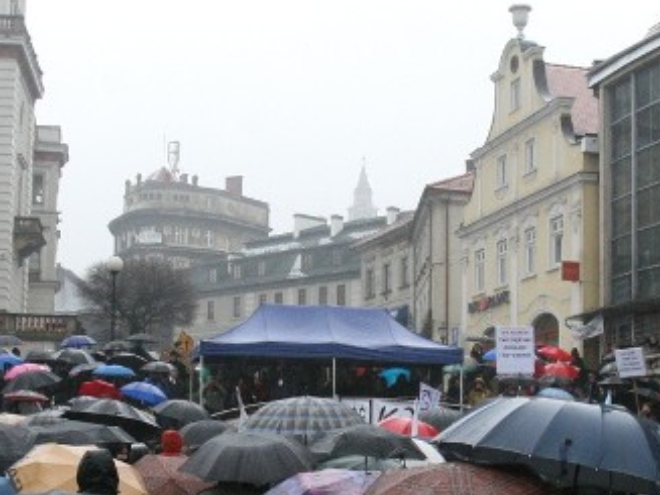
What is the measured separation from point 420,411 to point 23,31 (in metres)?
45.0

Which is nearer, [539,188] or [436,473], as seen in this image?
[436,473]

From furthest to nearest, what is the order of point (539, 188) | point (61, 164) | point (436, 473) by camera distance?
point (61, 164) → point (539, 188) → point (436, 473)

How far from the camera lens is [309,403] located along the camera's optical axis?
39.3ft

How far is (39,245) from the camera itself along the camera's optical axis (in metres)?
59.5

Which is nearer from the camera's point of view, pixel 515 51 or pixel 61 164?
pixel 515 51

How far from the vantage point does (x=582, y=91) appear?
44.0 meters

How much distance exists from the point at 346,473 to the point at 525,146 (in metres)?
36.5

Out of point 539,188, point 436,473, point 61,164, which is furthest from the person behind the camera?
point 61,164

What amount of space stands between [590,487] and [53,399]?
1492 cm

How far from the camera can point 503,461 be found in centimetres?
532

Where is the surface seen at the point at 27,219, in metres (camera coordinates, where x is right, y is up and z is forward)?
(-14.55, 1.30, 57.57)

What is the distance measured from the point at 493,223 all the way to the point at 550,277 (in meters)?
5.92

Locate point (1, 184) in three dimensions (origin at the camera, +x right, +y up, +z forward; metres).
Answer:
(-15.04, 2.80, 54.91)

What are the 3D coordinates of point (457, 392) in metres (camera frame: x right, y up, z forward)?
(3.29, -3.77, 30.54)

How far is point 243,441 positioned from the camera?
803cm

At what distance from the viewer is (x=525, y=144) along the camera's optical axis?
43448 mm

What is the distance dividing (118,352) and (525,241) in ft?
72.5

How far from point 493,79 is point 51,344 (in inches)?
827

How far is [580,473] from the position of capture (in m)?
5.08

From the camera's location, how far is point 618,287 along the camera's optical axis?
34.4 meters

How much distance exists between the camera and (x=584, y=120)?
41.7 m
